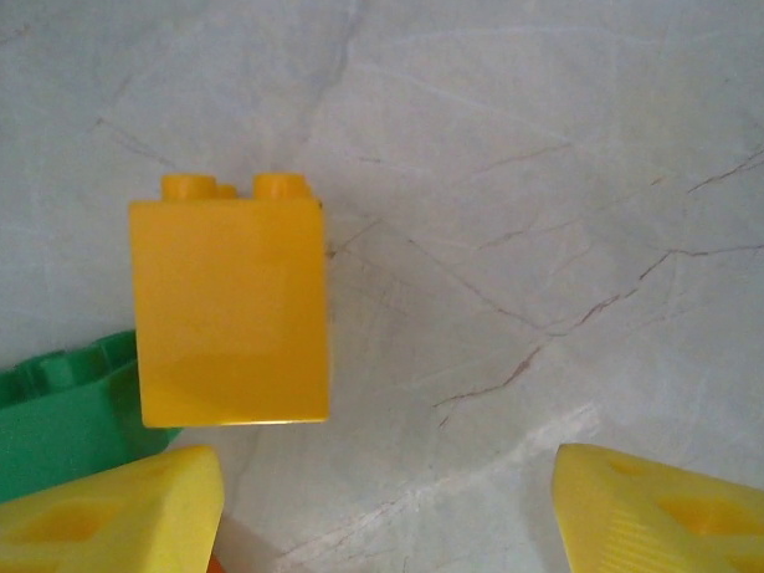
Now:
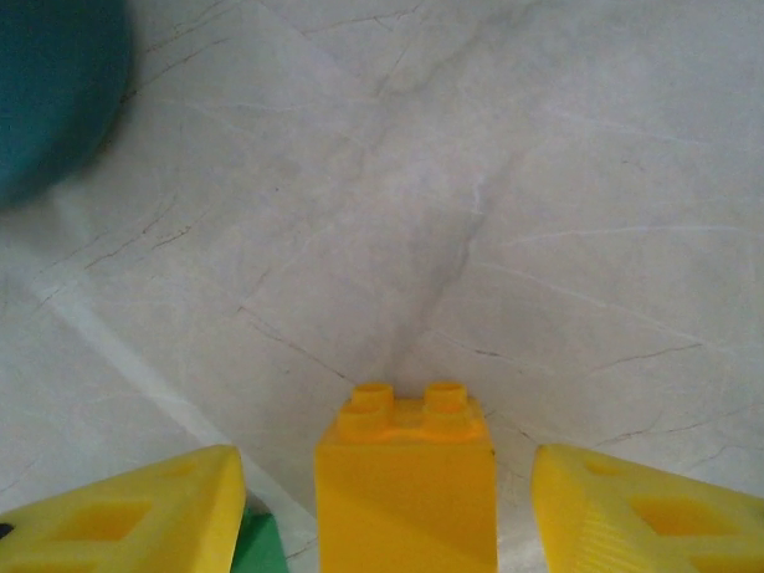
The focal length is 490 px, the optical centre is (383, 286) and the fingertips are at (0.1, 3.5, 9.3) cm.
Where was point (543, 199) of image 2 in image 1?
out of view
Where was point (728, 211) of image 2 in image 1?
[593, 12]
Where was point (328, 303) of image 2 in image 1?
[200, 112]
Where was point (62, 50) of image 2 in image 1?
out of view
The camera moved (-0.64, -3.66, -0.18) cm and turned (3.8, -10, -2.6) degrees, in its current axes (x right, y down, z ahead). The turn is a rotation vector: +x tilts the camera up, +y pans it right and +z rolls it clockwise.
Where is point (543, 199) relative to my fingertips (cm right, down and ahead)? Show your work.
Same point in image 1: out of view, so can't triangulate
Depth ≈ 11.0 cm
Right of the camera = (x - centre x) · depth / focal length = (543 - 383) · 11.0 / 490 = 3.6 cm
Down from the camera = (y - centre y) · depth / focal length = (199 - 286) · 11.0 / 490 = -2.0 cm
Offset = (right, down, depth) - fingertips = (3.6, -2.0, 11.0) - (0.1, 3.5, 9.3) = (3.5, -5.5, 1.7) cm
If I closed now, would that point be between the fingertips? no
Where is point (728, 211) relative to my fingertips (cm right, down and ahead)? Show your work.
Same point in image 1: (593, 12)
Lens distortion: small
With the camera's turn undone = (593, 12) rotated by (-3.8, 10, 2.6) degrees = (706, 41)
Disparity in y = 41 - 211 = -170 px
Pixels from centre = 41 - 286 = -245 px
Depth = (focal length · move down - pixels from centre · move ahead) / disparity = (490 · (-3.66) - (-245) · (-0.18)) / (-170) = (-1793.4 - 44.1) / (-170) = -1837.5 / (-170) = 10.8 cm
Right of the camera = (x - centre x) · depth / focal length = (728 - 383) · 10.8 / 490 = 7.6 cm
Down from the camera = (y - centre y) · depth / focal length = (211 - 286) · 10.8 / 490 = -1.7 cm
Offset = (right, down, depth) - fingertips = (7.6, -1.7, 10.8) - (0.1, 3.5, 9.3) = (7.5, -5.2, 1.5) cm
If I closed now, would that point be between the fingertips? no
